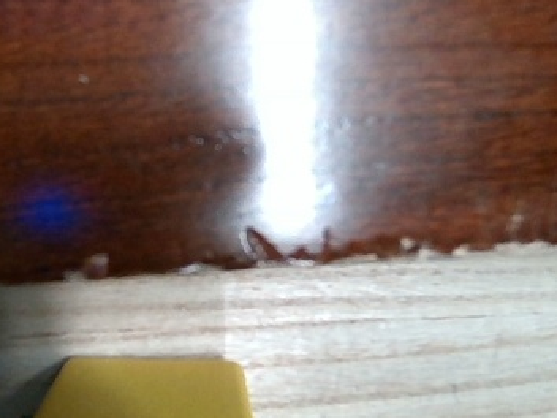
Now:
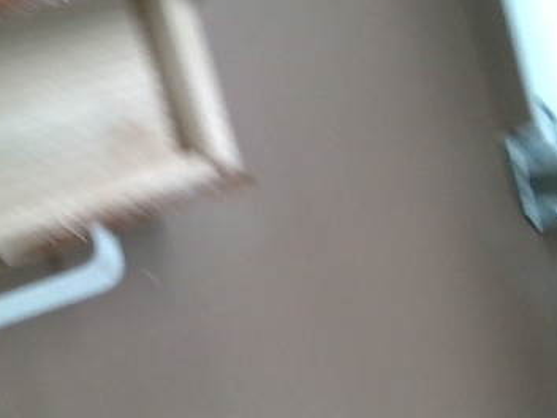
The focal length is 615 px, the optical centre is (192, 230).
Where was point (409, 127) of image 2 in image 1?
out of view
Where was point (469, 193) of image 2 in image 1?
out of view
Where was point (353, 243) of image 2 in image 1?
out of view
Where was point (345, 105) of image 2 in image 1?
out of view
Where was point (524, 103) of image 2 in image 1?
out of view
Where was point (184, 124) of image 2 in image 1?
out of view
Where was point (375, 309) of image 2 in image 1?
out of view
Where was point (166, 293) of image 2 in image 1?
out of view
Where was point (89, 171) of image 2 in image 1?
out of view
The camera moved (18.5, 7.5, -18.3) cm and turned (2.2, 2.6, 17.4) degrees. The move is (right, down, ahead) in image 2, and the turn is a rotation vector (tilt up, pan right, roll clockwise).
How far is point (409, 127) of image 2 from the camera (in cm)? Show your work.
In image 1: out of view, so can't triangulate
Depth ~ 57.4 cm
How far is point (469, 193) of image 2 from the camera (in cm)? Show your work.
In image 1: out of view, so can't triangulate
Depth ~ 59.1 cm
